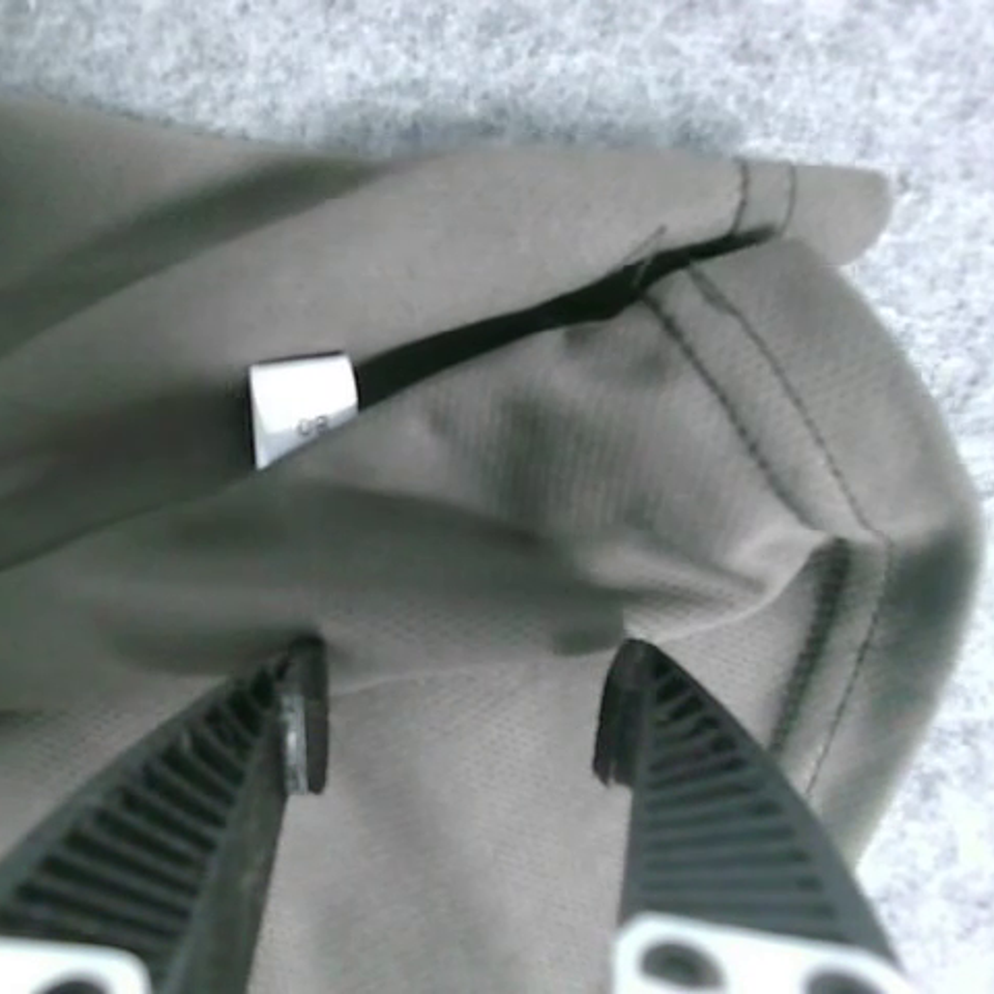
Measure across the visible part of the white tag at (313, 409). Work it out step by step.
Actual size: about 1.5 cm
Opposite edges: (251, 415), (356, 406)
Apparent size = sqrt((356 - 251)^2 + (415 - 406)^2) = 105 px
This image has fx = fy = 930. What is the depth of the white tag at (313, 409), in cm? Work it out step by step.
Distance from the camera = focal length * actual size / apparent size = 930 * 1.5 / 105 = 13.3 cm
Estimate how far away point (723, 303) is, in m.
0.128
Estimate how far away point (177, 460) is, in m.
0.136
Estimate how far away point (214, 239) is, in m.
0.134
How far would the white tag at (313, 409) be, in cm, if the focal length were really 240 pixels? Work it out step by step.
Distance from the camera = focal length * actual size / apparent size = 240 * 1.5 / 105 = 3.4 cm
